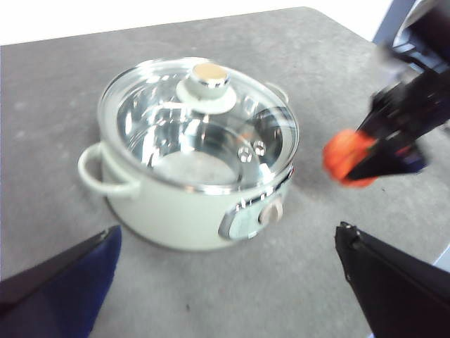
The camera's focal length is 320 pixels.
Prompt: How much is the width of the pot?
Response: 224 mm

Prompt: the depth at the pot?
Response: 322 mm

